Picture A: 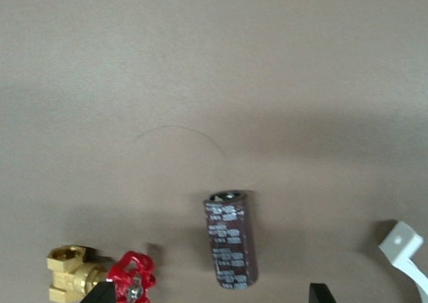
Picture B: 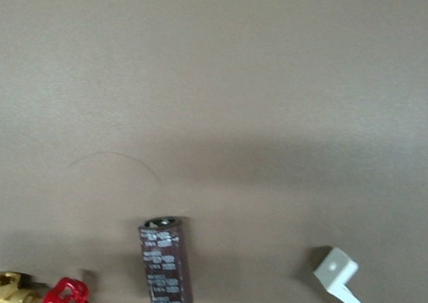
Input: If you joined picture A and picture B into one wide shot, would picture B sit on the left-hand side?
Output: No
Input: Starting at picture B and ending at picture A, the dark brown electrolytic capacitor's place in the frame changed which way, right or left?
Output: Right
